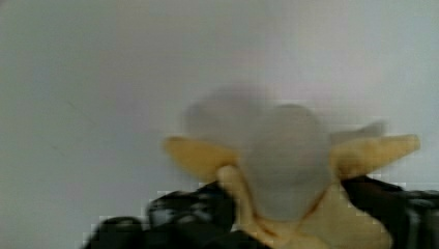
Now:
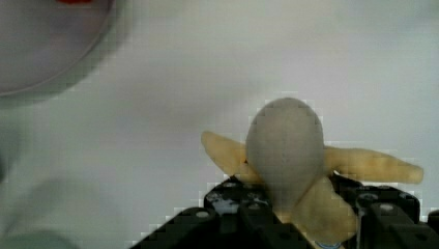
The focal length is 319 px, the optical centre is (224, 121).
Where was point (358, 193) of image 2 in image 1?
on the gripper
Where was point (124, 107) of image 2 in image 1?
[32, 105]
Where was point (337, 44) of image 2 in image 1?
out of view
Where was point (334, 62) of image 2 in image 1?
[425, 23]
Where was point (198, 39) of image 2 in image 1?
out of view
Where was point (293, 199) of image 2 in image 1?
moved
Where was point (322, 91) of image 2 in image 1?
[404, 77]
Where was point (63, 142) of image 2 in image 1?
out of view
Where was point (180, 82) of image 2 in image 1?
[136, 59]
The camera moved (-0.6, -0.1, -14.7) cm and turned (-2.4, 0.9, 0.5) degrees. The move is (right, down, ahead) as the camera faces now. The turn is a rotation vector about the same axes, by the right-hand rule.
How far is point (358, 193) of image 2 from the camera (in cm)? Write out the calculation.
In image 1: it moves with the camera, so can't triangulate
Depth ≈ 12.9 cm
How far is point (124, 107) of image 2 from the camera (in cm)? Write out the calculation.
In image 1: (32, 105)
Lens distortion: small
Without the rotation = (32, 105) rotated by (2.4, -0.9, -0.5) degrees = (24, 93)
Shift in x = 24 - 124 = -100 px
Pixels from centre = 24 - 224 = -200 px
Depth = (focal length · move right - pixels from centre · move ahead) / shift = (319 · (-0.6) - (-200) · (-14.7)) / (-100) = (-191.4 - 2940) / (-100) = -3131.4 / (-100) = 31.3 cm
